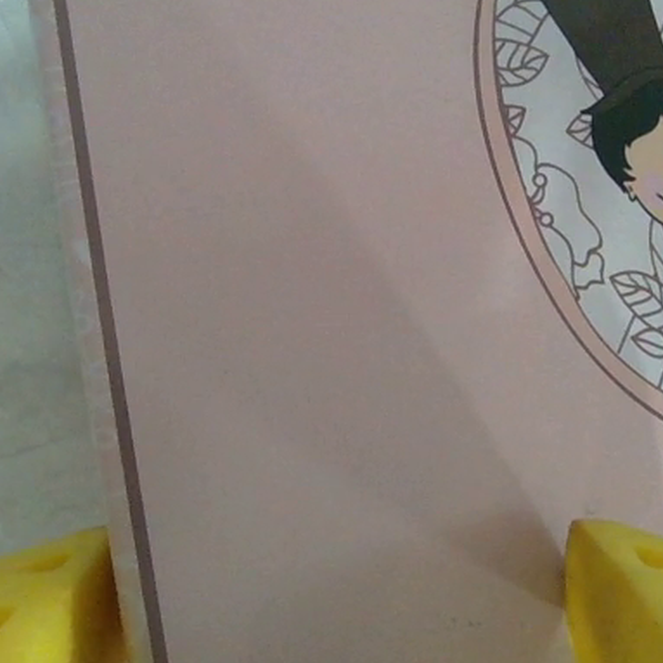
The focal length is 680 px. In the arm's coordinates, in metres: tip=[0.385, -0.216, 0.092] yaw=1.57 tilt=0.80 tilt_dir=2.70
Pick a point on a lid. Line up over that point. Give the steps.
Lid: at (319, 238)
Spot straight below the gripper: (349, 565)
Error right in the picture ~ -0.009 m
Error up in the picture ~ 0.042 m
Picture right, in the arm's axes = (cos(yaw), sin(yaw)) = (cos(1.57), sin(1.57)) = (0.001, 1.000)
Picture up, in the arm's axes = (-sin(yaw), cos(yaw)) = (-1.000, 0.001)
Move = error right * picture right + error up * picture up = -0.009 * (0.001, 1.000) + 0.042 * (-1.000, 0.001) = (-0.042, -0.009) m
Target = tip + move = (0.385, -0.216) + (-0.042, -0.009) = (0.343, -0.225) m
Distance to move = sqrt((-0.042)**2 + (-0.009)**2) = 0.043 m
Lined up to begin with (within 0.02 m)? 0.043 >= 0.02, so no
